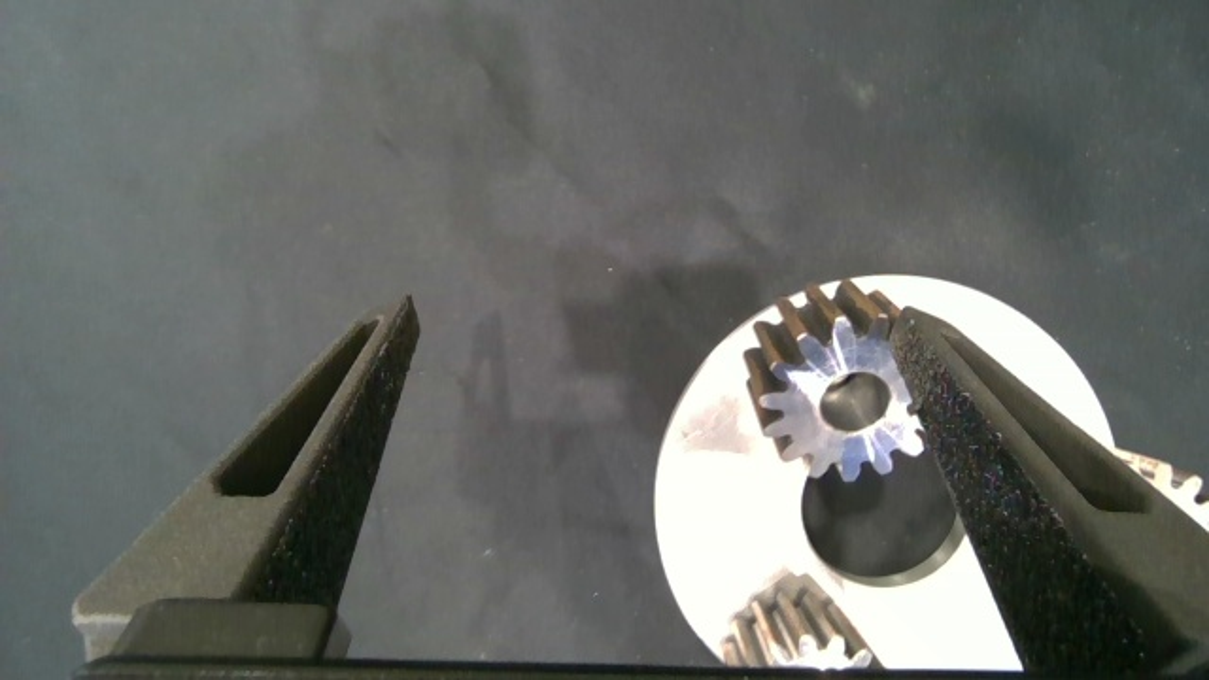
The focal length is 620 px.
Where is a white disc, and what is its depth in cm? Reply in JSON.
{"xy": [728, 490], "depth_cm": 18.4}
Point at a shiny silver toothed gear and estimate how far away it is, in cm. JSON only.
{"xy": [824, 346], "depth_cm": 13.3}
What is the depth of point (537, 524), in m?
0.19
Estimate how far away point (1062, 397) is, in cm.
18.0
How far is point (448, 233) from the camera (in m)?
0.19
